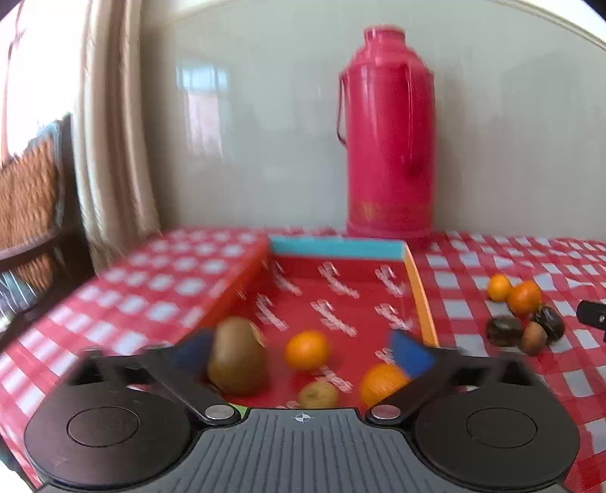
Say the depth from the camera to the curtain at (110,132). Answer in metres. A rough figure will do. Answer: 0.49
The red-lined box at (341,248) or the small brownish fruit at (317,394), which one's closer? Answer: small brownish fruit
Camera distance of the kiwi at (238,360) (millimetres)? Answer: 178
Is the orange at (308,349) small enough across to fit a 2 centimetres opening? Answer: no
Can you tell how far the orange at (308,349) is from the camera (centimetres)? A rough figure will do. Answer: 20
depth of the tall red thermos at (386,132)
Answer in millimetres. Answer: 344
